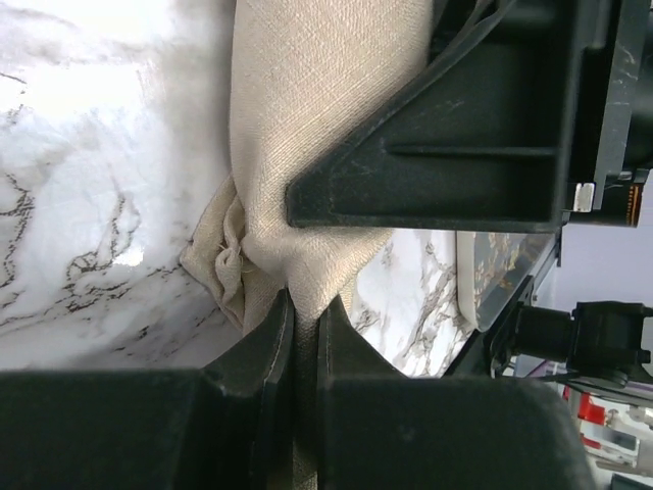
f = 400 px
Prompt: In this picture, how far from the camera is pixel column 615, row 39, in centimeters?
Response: Roughly 11.2 cm.

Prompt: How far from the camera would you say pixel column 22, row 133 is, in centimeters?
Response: Roughly 9.9 cm.

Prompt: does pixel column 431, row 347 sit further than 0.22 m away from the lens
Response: Yes.

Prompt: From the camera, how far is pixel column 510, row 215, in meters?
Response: Roughly 0.121 m.

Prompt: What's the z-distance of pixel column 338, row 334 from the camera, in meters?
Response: Roughly 0.100 m.

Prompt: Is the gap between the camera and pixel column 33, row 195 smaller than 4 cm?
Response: No.

